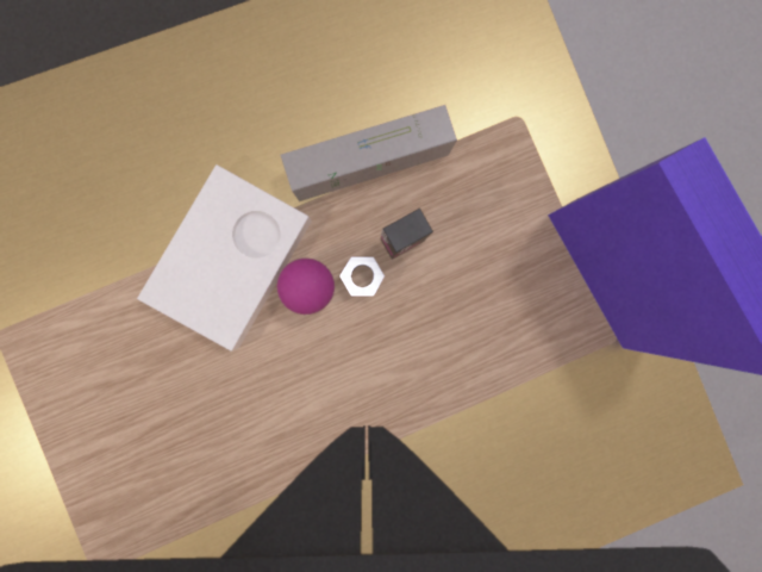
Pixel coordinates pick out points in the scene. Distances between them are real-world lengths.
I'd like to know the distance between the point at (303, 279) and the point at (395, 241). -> about 3.7 inches
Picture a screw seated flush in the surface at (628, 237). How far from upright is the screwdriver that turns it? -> about 90 degrees
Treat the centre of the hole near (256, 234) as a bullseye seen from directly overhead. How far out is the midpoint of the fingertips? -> about 6.3 inches
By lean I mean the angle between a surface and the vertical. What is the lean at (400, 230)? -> about 90 degrees
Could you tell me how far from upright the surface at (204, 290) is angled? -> about 90 degrees
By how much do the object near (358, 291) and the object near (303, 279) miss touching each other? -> about 0.3 inches
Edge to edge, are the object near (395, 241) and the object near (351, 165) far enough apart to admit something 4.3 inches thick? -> no
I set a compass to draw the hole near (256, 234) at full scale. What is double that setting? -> about 1.9 inches
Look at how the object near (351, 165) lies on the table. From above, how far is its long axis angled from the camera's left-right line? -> about 18 degrees
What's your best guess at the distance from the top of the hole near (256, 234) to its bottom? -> about 0.3 inches
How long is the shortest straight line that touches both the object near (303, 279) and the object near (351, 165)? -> about 2.5 inches
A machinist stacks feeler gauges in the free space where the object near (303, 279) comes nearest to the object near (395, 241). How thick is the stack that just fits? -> about 2.5 inches
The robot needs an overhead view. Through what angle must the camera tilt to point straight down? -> about 3 degrees
